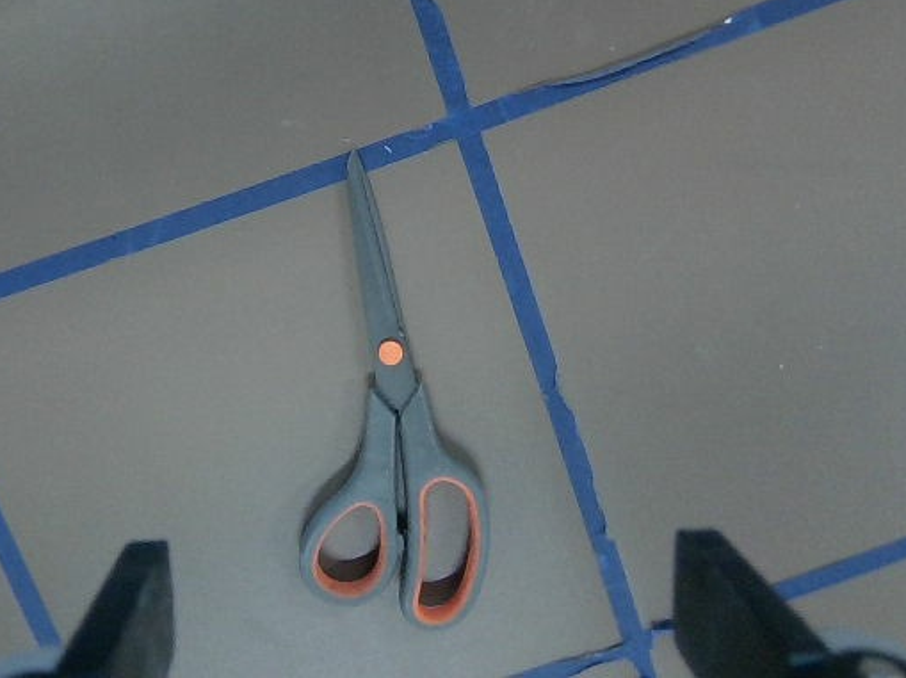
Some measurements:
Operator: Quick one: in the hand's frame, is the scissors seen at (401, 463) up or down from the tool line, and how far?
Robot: Down: 0.047 metres.
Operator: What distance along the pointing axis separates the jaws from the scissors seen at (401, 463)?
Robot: 0.177 metres.
